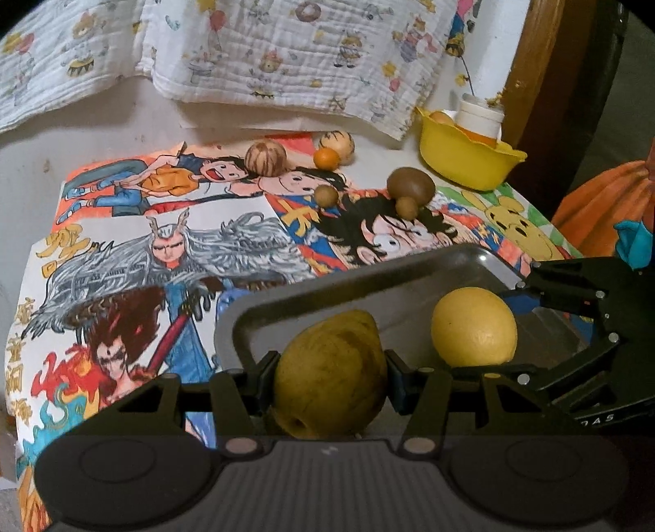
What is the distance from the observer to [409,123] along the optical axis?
49.2cm

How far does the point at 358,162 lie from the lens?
461 millimetres

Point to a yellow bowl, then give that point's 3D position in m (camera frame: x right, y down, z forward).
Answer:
[467,157], at (0.221, -0.203, 0.425)

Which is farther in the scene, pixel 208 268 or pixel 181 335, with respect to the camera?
pixel 208 268

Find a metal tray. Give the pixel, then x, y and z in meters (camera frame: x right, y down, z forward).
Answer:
(368, 274), at (0.031, -0.007, 0.243)

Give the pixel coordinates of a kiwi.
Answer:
(410, 185)

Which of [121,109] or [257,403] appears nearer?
[257,403]

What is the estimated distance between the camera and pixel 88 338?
143mm

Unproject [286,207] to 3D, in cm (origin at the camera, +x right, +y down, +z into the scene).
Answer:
(-4.6, -7.9, 30.8)

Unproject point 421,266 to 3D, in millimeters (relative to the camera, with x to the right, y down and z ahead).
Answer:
(85, -16, 274)

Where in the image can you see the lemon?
[473,332]

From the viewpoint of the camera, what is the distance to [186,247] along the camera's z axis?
23.6 centimetres

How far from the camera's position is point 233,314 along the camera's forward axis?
187 millimetres

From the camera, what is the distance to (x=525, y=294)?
0.593 feet

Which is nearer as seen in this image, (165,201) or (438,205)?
(165,201)

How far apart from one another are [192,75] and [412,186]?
0.289m

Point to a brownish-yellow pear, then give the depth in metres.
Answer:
(331, 388), 0.111 metres

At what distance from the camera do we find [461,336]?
163 millimetres

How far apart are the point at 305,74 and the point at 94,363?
412mm

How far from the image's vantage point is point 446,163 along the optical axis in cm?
45.9

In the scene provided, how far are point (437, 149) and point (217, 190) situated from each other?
0.362 meters

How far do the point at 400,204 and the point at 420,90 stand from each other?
0.274 meters

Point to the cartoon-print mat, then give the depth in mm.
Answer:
[163, 254], 224 mm
